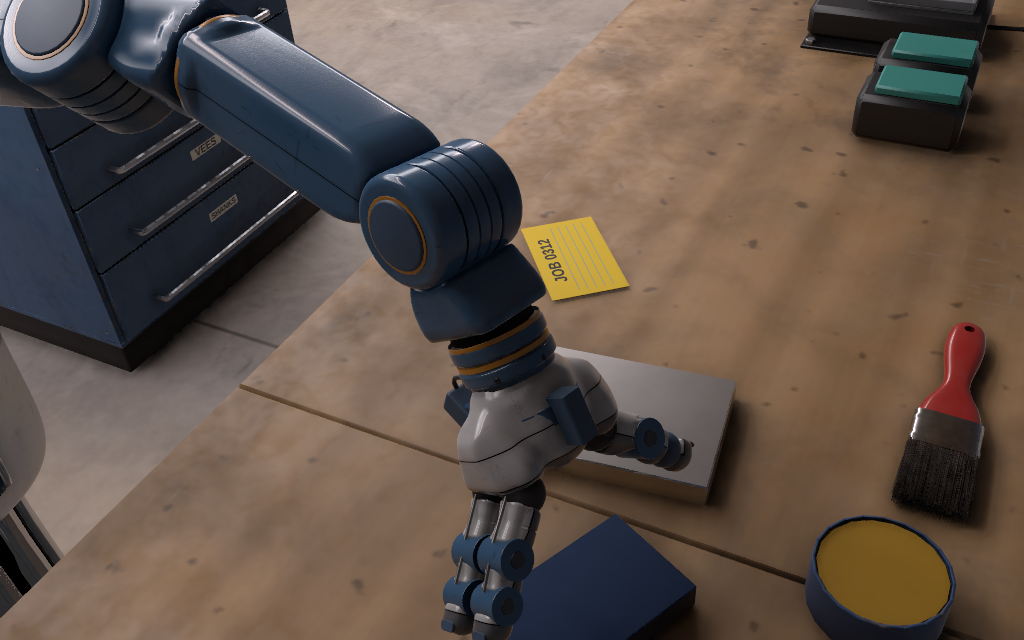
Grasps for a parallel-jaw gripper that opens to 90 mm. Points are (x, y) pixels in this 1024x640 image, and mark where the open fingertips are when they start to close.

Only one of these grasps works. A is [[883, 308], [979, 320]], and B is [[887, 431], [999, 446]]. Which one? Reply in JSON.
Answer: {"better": "B", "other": "misses"}

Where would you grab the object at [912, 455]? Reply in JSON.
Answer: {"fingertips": [[906, 401], [994, 424]]}

